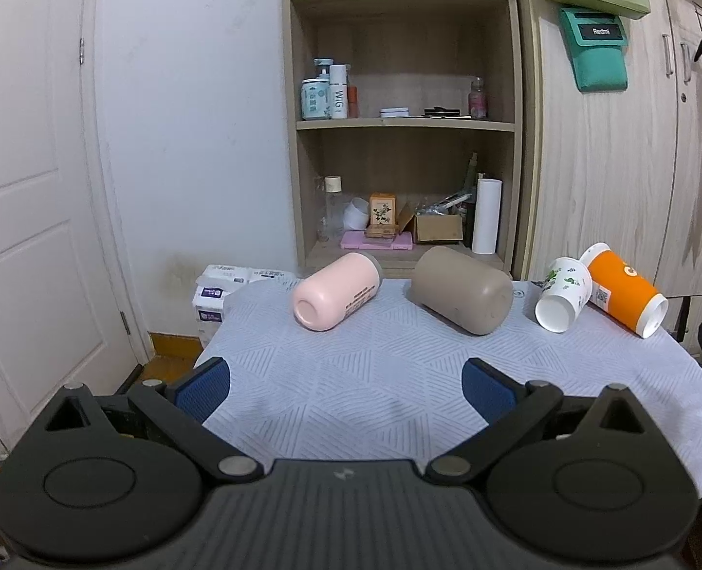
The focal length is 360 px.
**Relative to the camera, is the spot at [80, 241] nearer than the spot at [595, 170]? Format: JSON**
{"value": false}

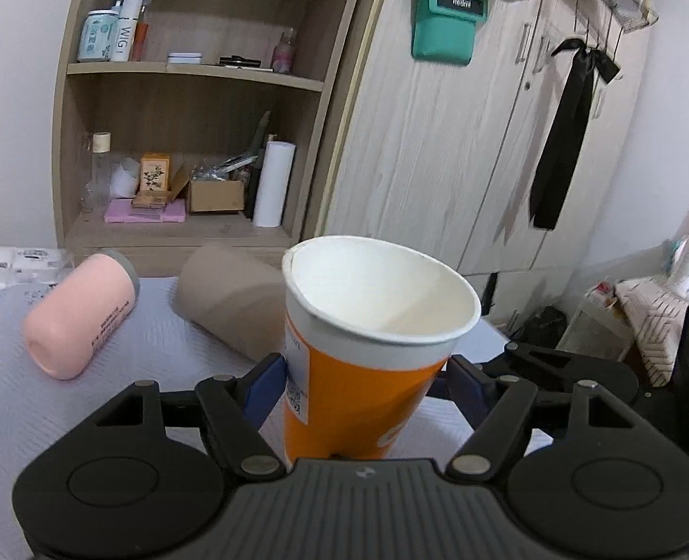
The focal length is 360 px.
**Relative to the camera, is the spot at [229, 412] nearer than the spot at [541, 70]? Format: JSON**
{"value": true}

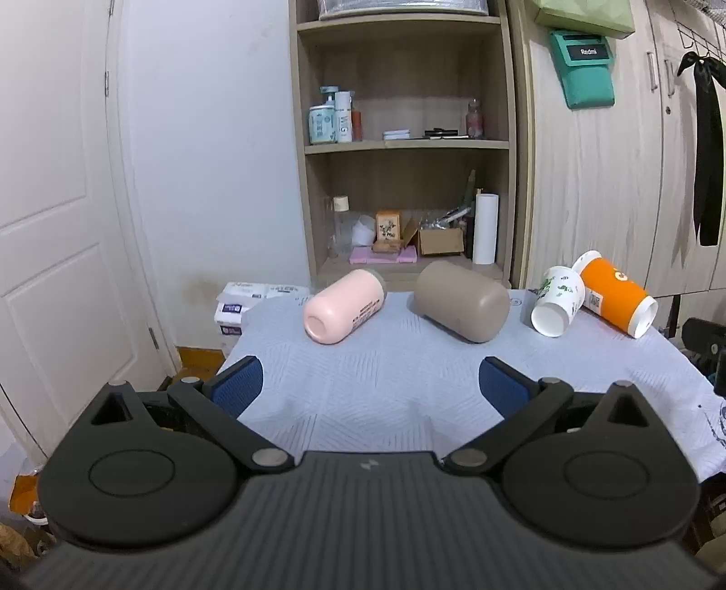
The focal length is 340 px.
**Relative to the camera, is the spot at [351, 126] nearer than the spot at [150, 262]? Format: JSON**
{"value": true}

